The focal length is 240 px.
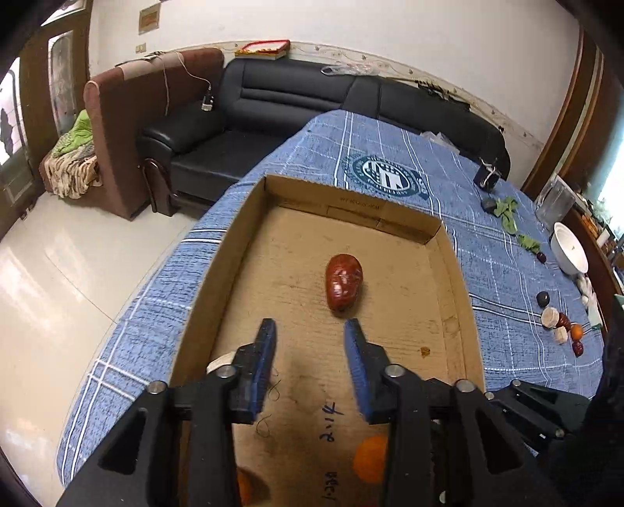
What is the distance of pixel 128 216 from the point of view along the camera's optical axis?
1140 mm

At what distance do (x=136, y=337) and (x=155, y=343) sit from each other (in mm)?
19

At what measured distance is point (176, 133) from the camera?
927 mm

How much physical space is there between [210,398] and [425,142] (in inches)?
27.79

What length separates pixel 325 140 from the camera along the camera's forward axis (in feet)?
1.33

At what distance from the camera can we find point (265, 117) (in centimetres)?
114.3

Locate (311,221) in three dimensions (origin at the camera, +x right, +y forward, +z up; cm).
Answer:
(0.0, 24.6, 4.2)

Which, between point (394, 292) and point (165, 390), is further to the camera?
point (394, 292)

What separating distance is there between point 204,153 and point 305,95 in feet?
2.04

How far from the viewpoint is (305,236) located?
23.3cm

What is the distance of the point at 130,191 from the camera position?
1072mm

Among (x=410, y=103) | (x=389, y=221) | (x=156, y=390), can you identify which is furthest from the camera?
(x=410, y=103)

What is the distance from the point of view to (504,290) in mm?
249

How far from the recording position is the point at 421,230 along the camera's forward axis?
248mm

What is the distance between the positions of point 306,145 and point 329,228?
0.21 meters

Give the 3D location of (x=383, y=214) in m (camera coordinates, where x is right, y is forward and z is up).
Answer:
(0.078, 0.244, 0.051)
